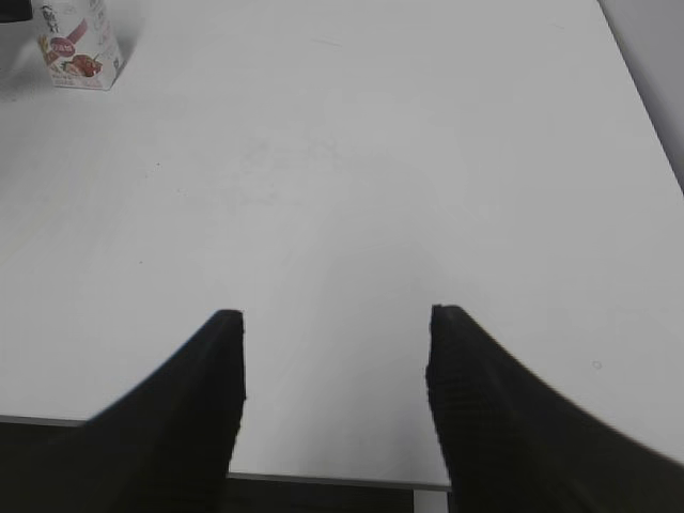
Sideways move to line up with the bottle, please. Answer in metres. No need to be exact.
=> 0.21 m left
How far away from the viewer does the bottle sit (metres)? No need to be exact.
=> around 0.45 m
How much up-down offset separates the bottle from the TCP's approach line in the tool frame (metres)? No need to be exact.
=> 0.03 m up
